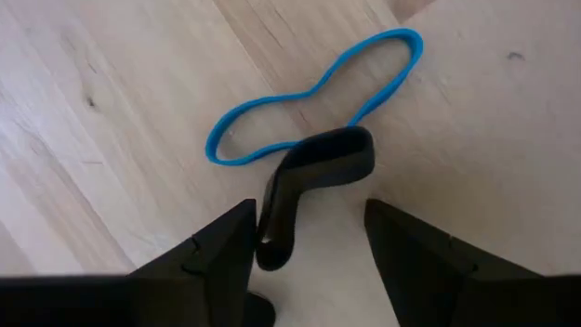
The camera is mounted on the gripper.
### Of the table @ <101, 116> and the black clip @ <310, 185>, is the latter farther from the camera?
No

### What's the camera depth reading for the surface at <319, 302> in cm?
11.6 cm

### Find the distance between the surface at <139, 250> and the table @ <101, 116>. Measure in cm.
5.7 cm

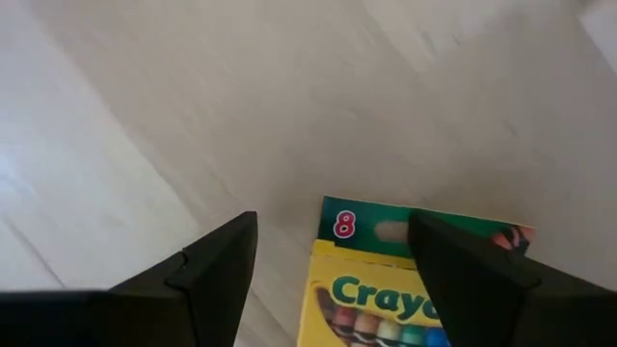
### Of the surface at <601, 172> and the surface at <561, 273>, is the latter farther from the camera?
No

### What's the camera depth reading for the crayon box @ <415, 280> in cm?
10.2 cm

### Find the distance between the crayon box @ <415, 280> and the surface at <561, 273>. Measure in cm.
4.4 cm

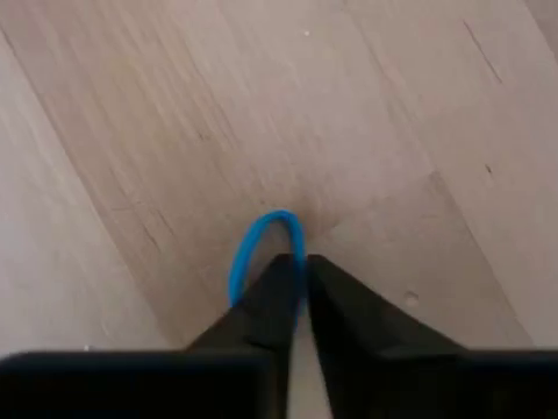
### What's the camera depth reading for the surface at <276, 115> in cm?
10.7 cm

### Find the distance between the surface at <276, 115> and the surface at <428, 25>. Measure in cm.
5.1 cm

